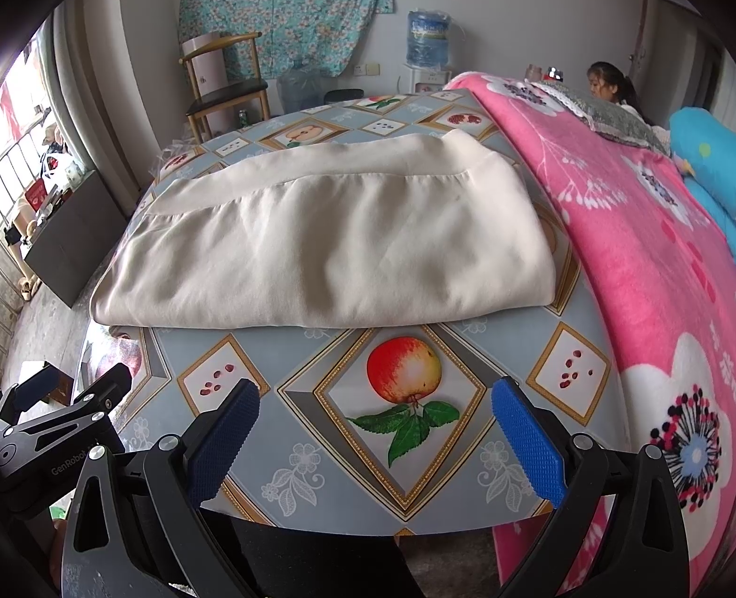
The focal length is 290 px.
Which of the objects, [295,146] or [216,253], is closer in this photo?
[216,253]

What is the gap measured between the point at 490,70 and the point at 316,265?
6.233ft

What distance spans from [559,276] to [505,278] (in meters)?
0.075

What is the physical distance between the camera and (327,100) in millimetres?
1360

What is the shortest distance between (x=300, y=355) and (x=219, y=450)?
0.418 feet

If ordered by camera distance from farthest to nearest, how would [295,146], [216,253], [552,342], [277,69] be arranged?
[277,69] > [295,146] > [216,253] > [552,342]

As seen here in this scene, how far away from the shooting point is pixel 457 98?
0.459 meters

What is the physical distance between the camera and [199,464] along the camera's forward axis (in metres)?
0.060

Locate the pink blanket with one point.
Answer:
[651,257]

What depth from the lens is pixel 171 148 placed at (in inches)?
44.48

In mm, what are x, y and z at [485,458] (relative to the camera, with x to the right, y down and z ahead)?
(72, 99, 148)

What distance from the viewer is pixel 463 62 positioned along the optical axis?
1208mm

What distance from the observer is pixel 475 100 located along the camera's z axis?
45.2cm

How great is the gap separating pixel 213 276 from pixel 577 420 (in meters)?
0.300

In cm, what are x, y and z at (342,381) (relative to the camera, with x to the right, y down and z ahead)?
(-1.7, 5.5, 18.5)

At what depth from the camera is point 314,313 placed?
0.642 ft

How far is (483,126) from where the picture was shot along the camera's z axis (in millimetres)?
377

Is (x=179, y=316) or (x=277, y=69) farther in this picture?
(x=277, y=69)
